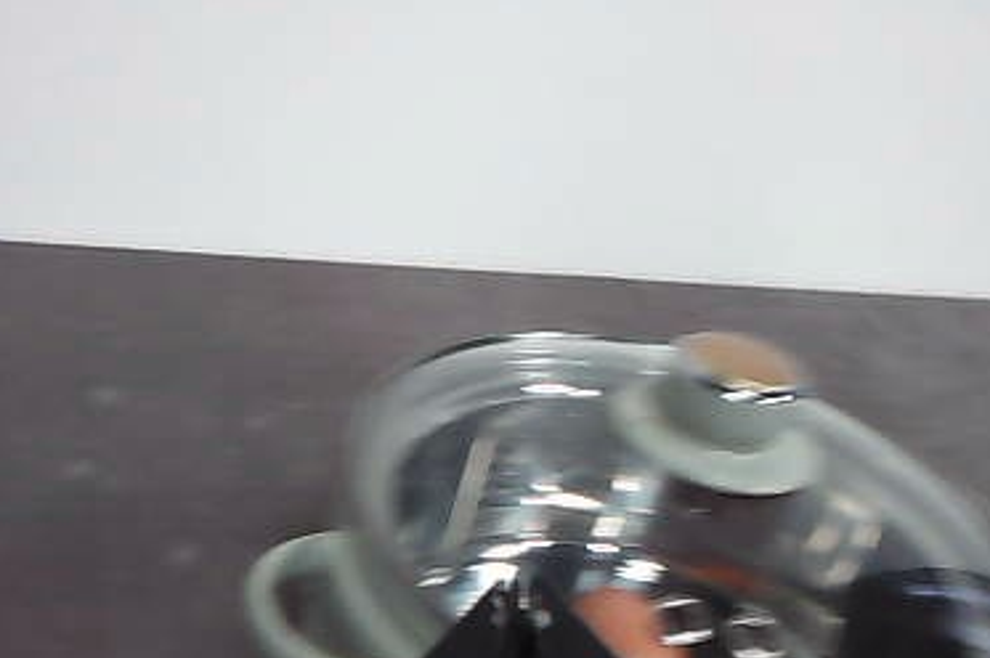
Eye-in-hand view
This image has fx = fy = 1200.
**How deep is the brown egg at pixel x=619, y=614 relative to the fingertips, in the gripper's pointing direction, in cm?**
That'd be 28.0 centimetres.

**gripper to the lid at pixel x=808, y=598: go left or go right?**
Should be right.

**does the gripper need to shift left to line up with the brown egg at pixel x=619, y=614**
No.

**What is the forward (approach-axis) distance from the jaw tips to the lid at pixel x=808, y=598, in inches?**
I'd say 12.4 inches.

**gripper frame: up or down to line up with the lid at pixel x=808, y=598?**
The gripper should go down.

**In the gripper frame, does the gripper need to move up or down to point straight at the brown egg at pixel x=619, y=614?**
Shift down.

